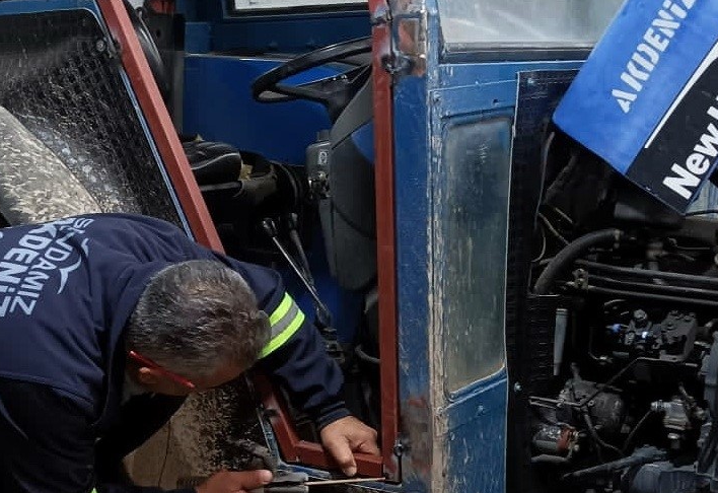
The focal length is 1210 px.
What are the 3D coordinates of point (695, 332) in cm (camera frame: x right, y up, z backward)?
(56, -14, -210)

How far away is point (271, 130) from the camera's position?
306cm

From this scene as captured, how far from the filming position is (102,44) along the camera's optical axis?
2114 millimetres

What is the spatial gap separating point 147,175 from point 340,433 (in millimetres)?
572

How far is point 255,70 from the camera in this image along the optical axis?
305cm

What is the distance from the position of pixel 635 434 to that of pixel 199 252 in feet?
2.70

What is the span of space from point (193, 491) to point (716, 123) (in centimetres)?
105

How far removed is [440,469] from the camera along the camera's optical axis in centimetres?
202

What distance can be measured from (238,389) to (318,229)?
0.60 meters

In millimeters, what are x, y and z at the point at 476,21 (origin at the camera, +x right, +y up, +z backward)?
(200, 385, -2075)

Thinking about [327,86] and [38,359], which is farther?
[327,86]

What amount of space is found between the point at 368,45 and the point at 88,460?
954 millimetres

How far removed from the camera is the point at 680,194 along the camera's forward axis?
1997mm

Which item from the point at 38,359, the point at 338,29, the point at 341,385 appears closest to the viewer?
the point at 38,359

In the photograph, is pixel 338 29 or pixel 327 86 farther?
pixel 338 29

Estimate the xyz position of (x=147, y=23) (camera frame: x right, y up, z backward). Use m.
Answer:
(-0.57, 0.60, -3.23)

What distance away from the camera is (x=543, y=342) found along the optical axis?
2218mm

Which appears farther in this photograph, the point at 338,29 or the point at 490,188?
the point at 338,29

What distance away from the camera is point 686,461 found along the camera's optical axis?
2125mm

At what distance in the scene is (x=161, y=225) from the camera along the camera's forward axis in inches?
80.3

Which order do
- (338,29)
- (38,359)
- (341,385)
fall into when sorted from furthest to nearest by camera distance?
(338,29) → (341,385) → (38,359)

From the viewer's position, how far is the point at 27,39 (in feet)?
7.34

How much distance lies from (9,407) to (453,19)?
0.94m
